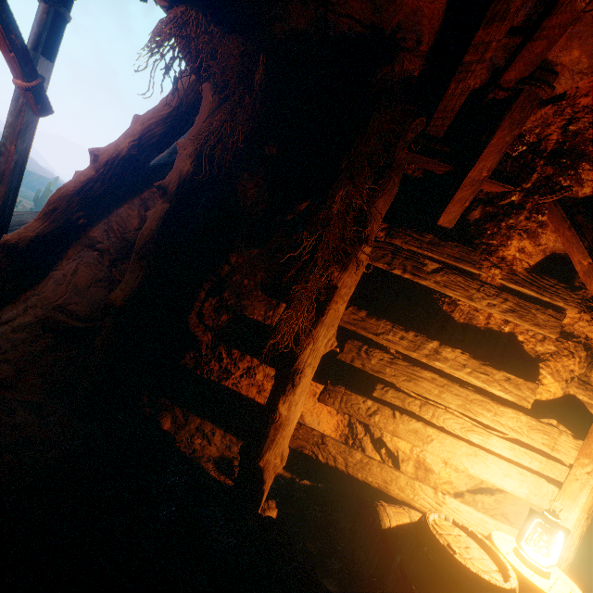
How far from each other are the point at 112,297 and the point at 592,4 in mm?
4130

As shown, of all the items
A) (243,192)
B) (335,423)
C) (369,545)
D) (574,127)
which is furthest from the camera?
(335,423)

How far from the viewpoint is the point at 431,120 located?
2600mm

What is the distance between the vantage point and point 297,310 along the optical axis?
8.17ft

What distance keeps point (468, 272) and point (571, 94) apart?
1.48m

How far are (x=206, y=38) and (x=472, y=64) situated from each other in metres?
1.98

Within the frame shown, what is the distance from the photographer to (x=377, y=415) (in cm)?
296

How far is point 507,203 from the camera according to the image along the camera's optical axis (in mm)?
2711

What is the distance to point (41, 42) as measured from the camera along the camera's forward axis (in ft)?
11.8

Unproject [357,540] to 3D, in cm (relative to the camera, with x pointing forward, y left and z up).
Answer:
(289, -59, -238)

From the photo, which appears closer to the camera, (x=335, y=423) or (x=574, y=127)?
(x=574, y=127)

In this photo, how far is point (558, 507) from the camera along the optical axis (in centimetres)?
260

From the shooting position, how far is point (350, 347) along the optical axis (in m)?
3.02

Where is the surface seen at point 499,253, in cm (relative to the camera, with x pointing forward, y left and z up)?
(281, -193, 41)

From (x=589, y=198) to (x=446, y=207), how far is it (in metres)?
1.07

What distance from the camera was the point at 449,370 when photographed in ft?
9.47

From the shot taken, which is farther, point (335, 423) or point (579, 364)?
point (335, 423)

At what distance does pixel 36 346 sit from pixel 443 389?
14.3 ft

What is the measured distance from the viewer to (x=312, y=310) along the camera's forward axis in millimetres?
2508

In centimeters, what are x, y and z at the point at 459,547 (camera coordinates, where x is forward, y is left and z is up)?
(209, -115, -176)

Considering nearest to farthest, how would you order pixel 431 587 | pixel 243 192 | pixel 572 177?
pixel 431 587
pixel 572 177
pixel 243 192

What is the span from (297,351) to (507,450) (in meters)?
2.20

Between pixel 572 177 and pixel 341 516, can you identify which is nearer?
pixel 572 177
